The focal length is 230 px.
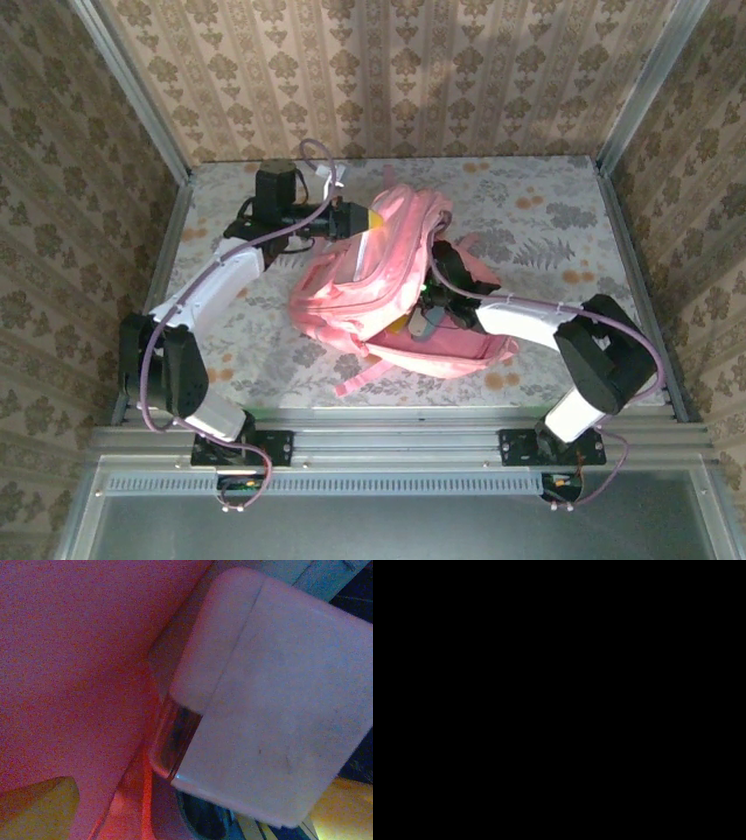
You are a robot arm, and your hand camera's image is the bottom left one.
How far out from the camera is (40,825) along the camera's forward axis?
0.07 m

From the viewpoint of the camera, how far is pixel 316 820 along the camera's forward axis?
3.38 inches

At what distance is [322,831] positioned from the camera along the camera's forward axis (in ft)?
0.27

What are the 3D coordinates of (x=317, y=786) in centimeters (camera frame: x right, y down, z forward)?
(4.2, 2.8, 7.4)

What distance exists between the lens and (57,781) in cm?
8.4

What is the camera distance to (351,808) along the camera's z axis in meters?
0.07

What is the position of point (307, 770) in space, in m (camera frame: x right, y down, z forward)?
(0.039, 0.023, 0.073)

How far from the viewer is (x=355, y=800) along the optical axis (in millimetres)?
67

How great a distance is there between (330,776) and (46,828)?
9.5 centimetres

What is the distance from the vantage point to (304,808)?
7.5cm

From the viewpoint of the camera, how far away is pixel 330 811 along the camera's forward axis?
0.08 m

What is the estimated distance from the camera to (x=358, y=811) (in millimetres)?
66

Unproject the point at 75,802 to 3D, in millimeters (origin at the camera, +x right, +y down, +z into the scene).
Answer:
(-47, 43, 93)
